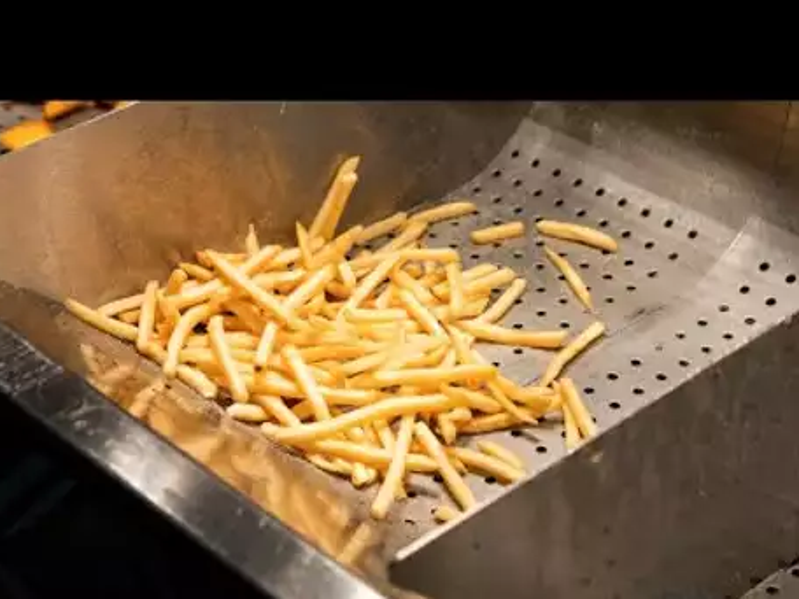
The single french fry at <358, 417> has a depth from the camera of one hundred seven centimetres.
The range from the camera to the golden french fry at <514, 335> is one hundred sixteen centimetres.
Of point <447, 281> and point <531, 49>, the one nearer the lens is point <531, 49>.
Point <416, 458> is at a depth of one hundred seven centimetres.
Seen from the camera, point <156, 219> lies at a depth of one hundred twenty-three centimetres.
